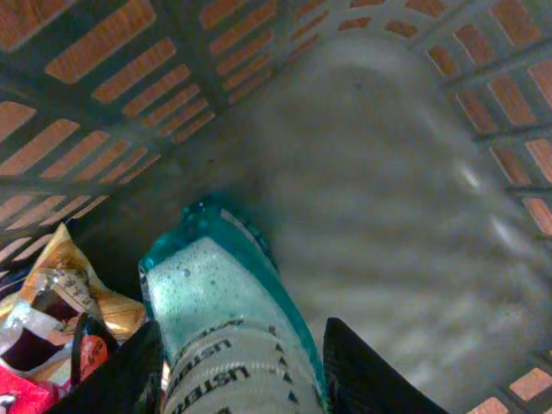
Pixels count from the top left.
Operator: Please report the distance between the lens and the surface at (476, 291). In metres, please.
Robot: 0.243 m
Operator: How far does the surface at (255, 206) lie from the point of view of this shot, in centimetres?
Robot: 22.4 cm
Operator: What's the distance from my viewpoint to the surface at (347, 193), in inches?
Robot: 9.0 in
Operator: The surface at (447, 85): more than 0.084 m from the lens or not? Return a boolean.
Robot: true
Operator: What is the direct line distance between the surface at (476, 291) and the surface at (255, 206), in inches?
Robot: 5.8 in
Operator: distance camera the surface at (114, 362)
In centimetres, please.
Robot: 6.9 cm
